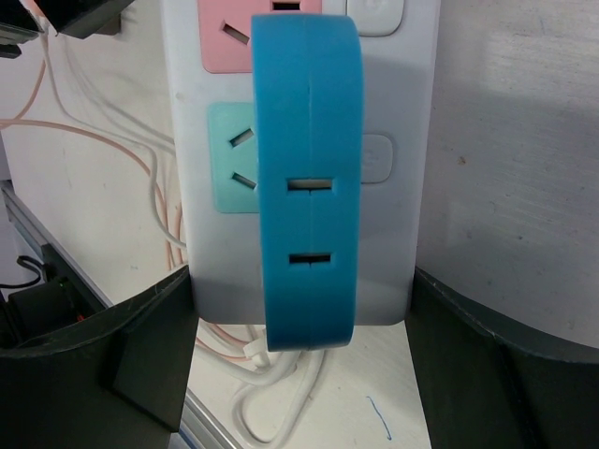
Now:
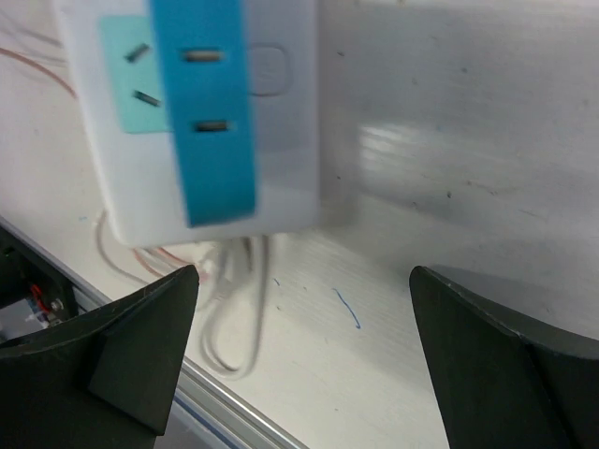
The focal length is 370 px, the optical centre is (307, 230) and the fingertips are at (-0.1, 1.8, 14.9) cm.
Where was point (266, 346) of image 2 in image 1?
[300, 429]
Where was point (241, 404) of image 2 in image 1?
out of view
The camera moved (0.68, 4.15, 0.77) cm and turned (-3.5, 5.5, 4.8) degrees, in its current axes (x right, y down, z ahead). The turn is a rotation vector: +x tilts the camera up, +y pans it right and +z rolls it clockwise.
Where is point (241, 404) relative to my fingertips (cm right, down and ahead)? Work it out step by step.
In image 1: out of view, so can't triangulate
Depth ~ 28.0 cm
Right of the camera = (x - centre x) * depth / focal length = (241 - 307) * 28.0 / 370 = -5.0 cm
Down from the camera = (y - centre y) * depth / focal length = (404 - 230) * 28.0 / 370 = 13.2 cm
From the fingertips = (right, down, depth) - fingertips = (-5.0, 13.2, 28.0) - (-0.1, 1.8, 14.9) = (-4.9, 11.4, 13.1) cm
Between the fingers? no
